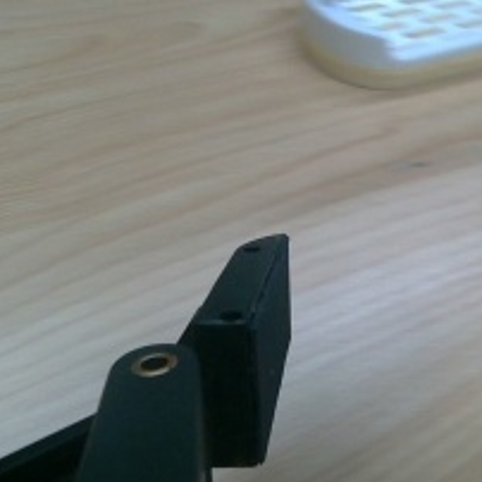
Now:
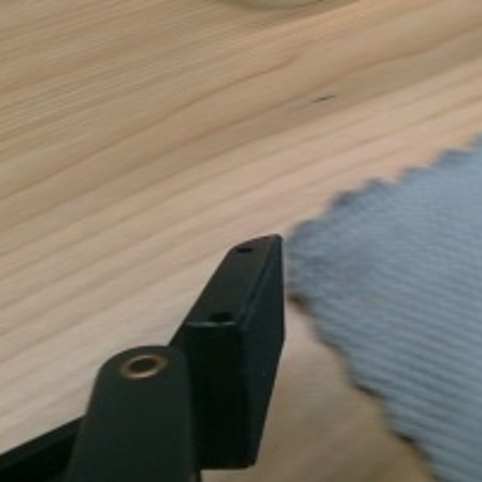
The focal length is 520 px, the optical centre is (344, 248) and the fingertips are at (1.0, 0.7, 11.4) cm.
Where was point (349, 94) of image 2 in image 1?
[439, 163]
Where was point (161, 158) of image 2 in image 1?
[290, 199]
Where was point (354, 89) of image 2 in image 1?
[443, 160]
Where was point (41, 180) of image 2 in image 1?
[196, 206]
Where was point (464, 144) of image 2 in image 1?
out of view
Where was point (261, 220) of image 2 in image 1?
[368, 257]
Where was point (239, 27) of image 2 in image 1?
[350, 101]
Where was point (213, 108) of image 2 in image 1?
[331, 163]
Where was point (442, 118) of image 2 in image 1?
out of view
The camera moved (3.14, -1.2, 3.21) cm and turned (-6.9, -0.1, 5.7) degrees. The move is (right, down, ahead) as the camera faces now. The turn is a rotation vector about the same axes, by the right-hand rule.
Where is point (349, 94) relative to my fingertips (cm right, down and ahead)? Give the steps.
Match in image 1: (439, 163)
Lens distortion: small
Corrected for the turn = (439, 163) rotated by (6.9, 0.1, -5.7) degrees = (430, 88)
Disparity in x = 430 - 349 = 81 px
Pixels from centre = 430 - 344 = 86 px
Depth = (focal length · move right - pixels from centre · move ahead) / disparity = (520 · 3.14 - 86 · 3.21) / 81 = (1632.8 - 276.06) / 81 = 1356.74 / 81 = 16.7 cm
Right of the camera = (x - centre x) · depth / focal length = (349 - 344) · 16.7 / 520 = 0.2 cm
Down from the camera = (y - centre y) · depth / focal length = (94 - 248) · 16.7 / 520 = -4.9 cm
From the fingertips = (right, down, depth) - fingertips = (0.2, -4.9, 16.7) - (1.0, 0.7, 11.4) = (-0.8, -5.6, 5.3) cm
Would closing now pinch that exact spot? no
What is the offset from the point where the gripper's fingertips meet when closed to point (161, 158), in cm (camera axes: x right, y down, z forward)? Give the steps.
Match in image 1: (290, 199)
Lens distortion: small
Corrected for the turn = (290, 199) rotated by (6.9, 0.1, -5.7) degrees = (282, 141)
Disparity in x = 282 - 161 = 121 px
Pixels from centre = 282 - 344 = -62 px
Depth = (focal length · move right - pixels from centre · move ahead) / disparity = (520 · 3.14 - (-62) · 3.21) / 121 = (1632.8 - (-199.02)) / 121 = 1831.82 / 121 = 15.1 cm
Right of the camera = (x - centre x) · depth / focal length = (161 - 344) · 15.1 / 520 = -5.3 cm
Down from the camera = (y - centre y) · depth / focal length = (158 - 248) · 15.1 / 520 = -2.6 cm
From the fingertips = (right, down, depth) - fingertips = (-5.3, -2.6, 15.1) - (1.0, 0.7, 11.4) = (-6.3, -3.3, 3.7) cm
Would closing now pinch that exact spot? no
